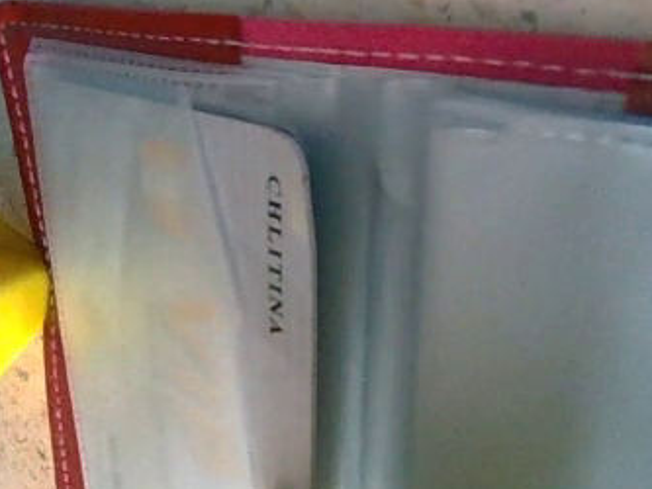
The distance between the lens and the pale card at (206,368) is 4 inches.
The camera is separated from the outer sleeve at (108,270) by 5 inches.
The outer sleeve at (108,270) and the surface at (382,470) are 2 inches apart.
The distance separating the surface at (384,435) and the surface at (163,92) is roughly 2 inches.
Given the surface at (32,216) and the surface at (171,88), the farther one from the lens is the surface at (32,216).
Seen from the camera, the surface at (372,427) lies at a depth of 4 inches.
